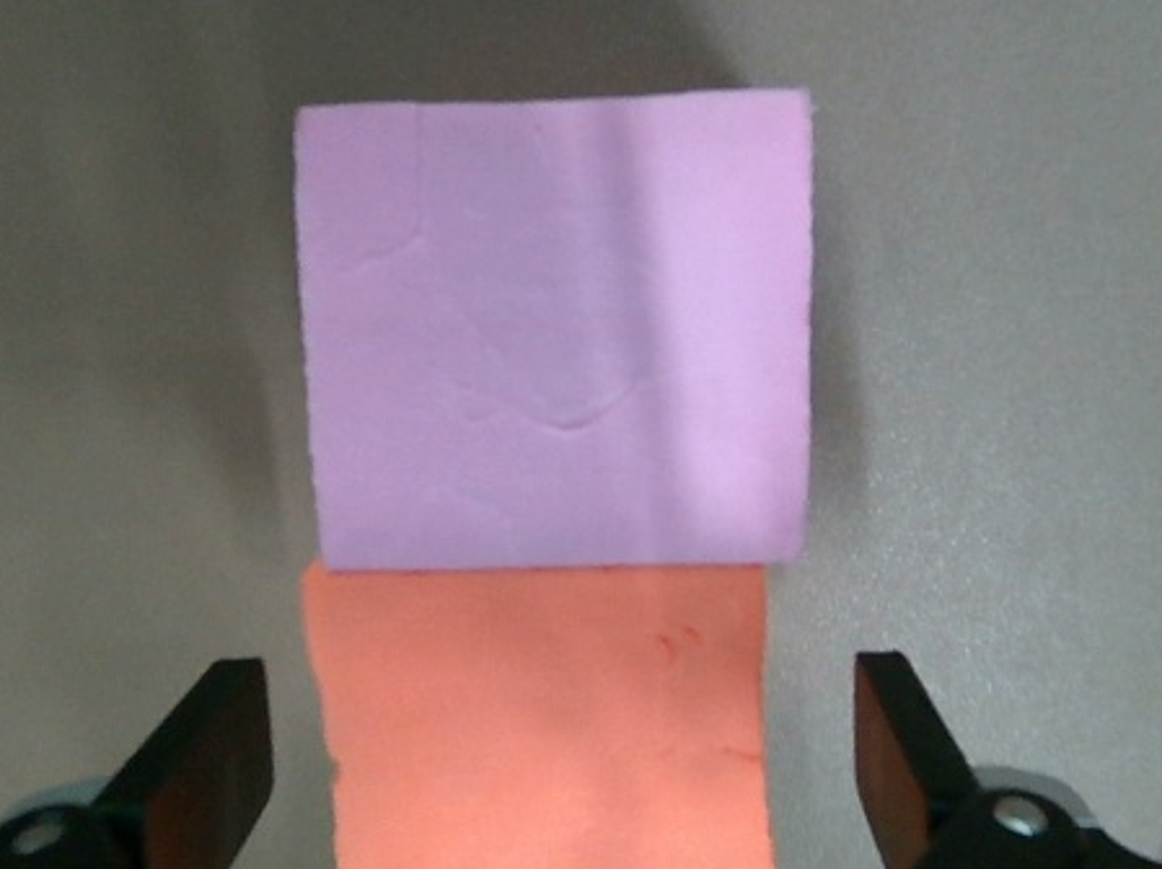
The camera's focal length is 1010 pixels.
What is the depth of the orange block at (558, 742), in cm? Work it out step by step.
Actual span ≈ 5.8 cm
Edge pixels: (327, 742), (764, 742)
Apparent span = 764 - 327 = 437 px
Distance = focal length · actual span / apparent span = 1010 · 5.8 / 437 = 13.4 cm
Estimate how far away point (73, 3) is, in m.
0.18
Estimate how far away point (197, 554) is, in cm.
19.1
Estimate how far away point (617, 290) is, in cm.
12.5
